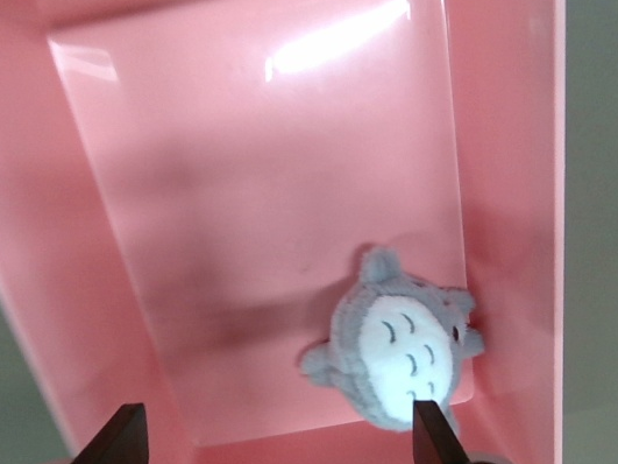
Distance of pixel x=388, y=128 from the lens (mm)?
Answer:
266 millimetres
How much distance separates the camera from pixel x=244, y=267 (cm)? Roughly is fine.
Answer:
29 centimetres
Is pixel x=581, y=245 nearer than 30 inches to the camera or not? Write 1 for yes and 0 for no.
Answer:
1
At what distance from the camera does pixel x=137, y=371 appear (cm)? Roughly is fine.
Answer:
28 centimetres
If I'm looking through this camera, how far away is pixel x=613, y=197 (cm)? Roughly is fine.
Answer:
28 centimetres
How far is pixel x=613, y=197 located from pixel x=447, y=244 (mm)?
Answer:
109 millimetres
